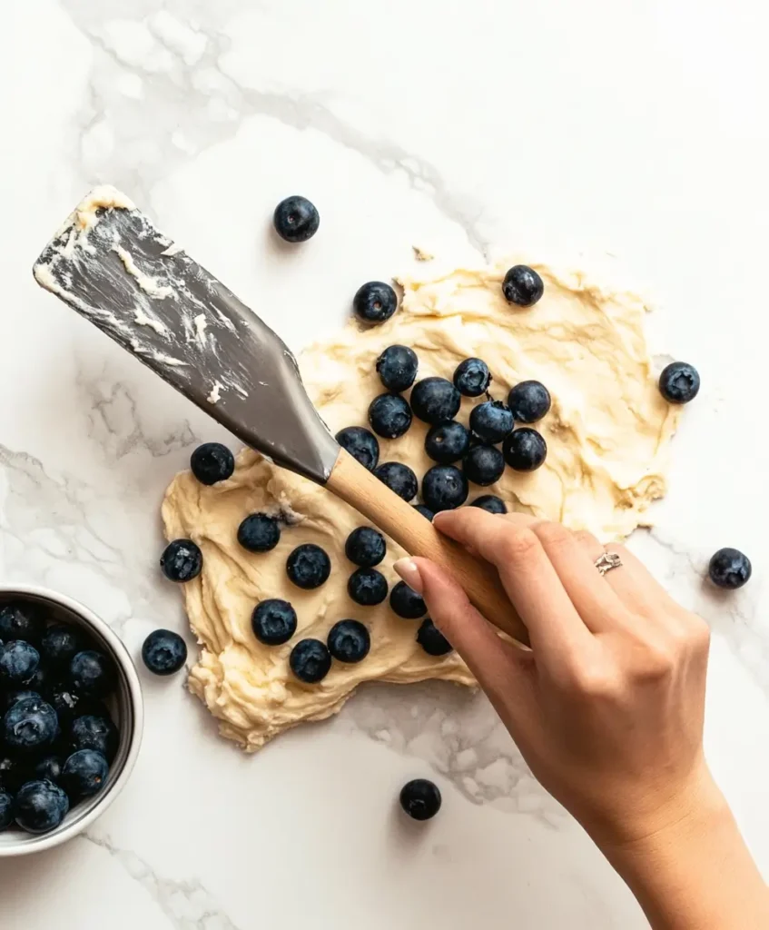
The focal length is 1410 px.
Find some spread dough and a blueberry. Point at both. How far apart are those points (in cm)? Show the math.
Spread dough: pixel (341, 384), depth: about 56.1 cm
Blueberry: pixel (40, 806), depth: about 50.9 cm
Difference in the image plane: about 18.8 cm
Depth difference = 56.1 - 50.9 = 5.2 cm
Distance = sqrt(difference in the image plane^2 + depth difference^2) = sqrt(18.8^2 + 5.2^2) = 19.5 cm
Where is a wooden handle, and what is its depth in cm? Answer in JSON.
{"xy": [424, 540], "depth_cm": 49.8}
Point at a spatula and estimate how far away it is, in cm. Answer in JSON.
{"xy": [231, 370], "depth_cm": 51.2}
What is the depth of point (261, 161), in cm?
56.8
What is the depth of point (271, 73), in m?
0.571
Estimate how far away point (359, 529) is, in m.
0.553
